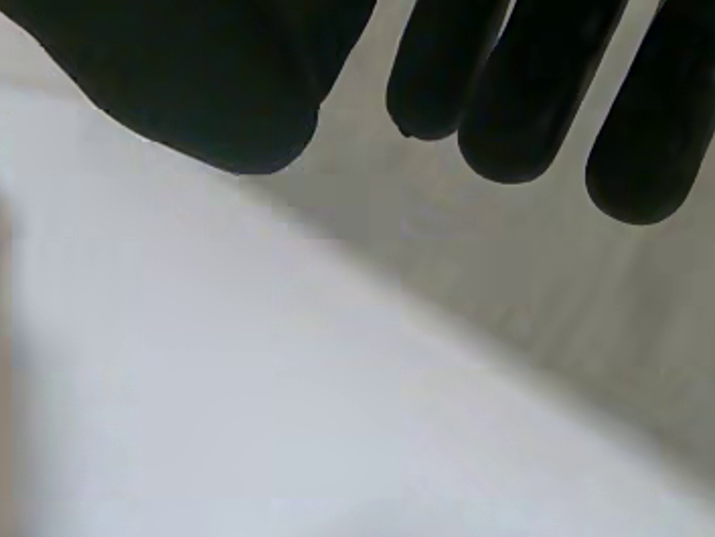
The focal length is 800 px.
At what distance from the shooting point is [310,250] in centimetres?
69.2

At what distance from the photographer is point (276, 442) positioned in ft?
1.50

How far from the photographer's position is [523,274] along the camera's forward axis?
631mm

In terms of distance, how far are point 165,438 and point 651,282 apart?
0.36 m

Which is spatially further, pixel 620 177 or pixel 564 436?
pixel 564 436

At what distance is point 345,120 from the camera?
28.07 inches

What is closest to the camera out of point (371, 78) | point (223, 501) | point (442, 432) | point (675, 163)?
point (675, 163)

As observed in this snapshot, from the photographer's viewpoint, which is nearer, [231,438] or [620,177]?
[620,177]

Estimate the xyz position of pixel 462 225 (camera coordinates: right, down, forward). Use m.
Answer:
(0.087, -0.036, 0.656)

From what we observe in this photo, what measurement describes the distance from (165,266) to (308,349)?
0.12 meters

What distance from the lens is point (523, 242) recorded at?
0.63m

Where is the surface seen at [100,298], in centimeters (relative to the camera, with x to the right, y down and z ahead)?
(-16.0, 1.8, 50.9)

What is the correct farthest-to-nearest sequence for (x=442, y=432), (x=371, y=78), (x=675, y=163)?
(x=371, y=78) → (x=442, y=432) → (x=675, y=163)

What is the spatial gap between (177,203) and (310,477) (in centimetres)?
31.5

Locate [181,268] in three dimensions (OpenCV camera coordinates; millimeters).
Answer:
(-126, -1, 581)

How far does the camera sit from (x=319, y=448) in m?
0.46

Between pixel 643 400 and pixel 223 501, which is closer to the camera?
pixel 223 501

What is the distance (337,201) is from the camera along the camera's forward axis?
723 mm

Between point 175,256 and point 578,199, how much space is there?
0.30 metres

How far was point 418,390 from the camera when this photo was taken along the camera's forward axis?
0.55 meters

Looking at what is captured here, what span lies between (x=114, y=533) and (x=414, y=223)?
0.38 meters

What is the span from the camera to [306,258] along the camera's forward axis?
67.6cm

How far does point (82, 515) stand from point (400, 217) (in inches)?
15.29
